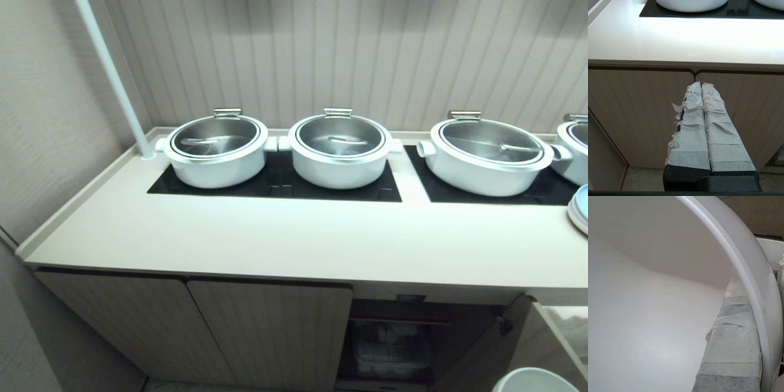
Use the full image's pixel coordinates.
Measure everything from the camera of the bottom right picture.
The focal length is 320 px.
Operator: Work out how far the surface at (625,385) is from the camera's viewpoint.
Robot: 165 millimeters.
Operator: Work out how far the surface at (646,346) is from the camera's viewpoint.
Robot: 171 millimeters.
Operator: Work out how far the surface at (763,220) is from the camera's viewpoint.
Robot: 1185 millimeters.
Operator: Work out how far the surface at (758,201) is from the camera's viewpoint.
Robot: 1184 millimeters.
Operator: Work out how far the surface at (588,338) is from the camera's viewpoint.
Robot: 168 millimeters.
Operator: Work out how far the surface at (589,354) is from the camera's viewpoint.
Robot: 167 millimeters.
